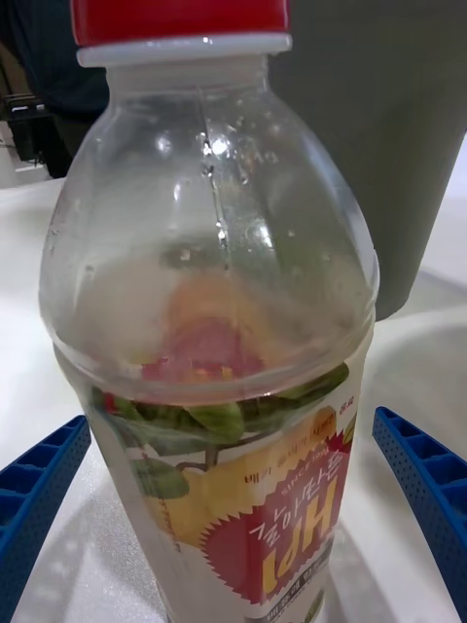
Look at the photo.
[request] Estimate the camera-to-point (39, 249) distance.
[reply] roughly 0.470 m
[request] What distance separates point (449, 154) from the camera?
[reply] roughly 0.242 m
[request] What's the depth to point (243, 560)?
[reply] roughly 0.089 m
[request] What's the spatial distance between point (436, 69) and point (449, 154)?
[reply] roughly 0.063 m
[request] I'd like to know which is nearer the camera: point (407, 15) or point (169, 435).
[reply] point (169, 435)
